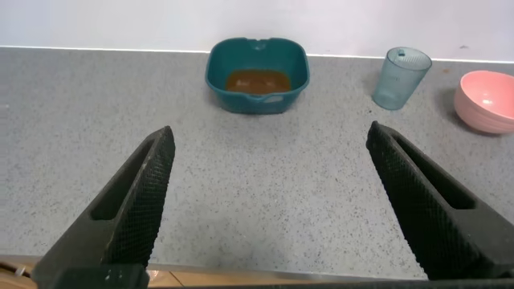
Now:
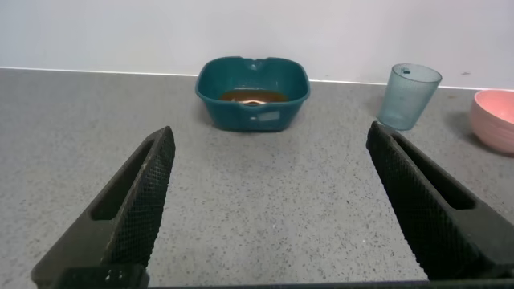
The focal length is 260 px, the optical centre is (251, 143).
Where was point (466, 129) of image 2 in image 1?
[450, 107]
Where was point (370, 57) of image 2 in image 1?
[371, 32]
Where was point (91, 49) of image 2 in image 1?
[101, 27]
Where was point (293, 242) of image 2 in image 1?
[290, 214]
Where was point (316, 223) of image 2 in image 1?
[309, 198]
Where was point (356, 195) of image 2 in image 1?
[344, 173]
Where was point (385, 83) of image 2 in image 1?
[383, 57]
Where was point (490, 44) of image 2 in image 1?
[490, 18]
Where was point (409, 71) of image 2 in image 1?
[404, 54]
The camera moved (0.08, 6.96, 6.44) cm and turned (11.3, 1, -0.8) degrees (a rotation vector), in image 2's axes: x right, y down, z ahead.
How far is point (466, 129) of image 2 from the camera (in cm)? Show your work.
Match in image 1: (450, 107)
Lens distortion: small
Corrected for the turn = (450, 107) rotated by (-11.3, -1, 0.8) degrees = (442, 161)
Parallax in y = 161 − 129 = 32 px
Pixels from centre = 161 − 143 = 18 px
Depth = (focal length × move down − pixels from centre × move ahead) / parallax = (260 × 6.96 − 18 × 6.44) / 32 = (1809.6 − 115.92) / 32 = 1693.68 / 32 = 52.9 cm
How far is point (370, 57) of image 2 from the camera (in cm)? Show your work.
Match in image 1: (371, 32)
Lens distortion: small
Corrected for the turn = (371, 32) rotated by (-11.3, -1, 0.8) degrees = (360, 91)
Parallax in y = 91 − 57 = 34 px
Pixels from centre = 91 − 143 = -52 px
Depth = (focal length × move down − pixels from centre × move ahead) / parallax = (260 × 6.96 − (-52) × 6.44) / 34 = (1809.6 − (-334.88)) / 34 = 2144.48 / 34 = 63.1 cm
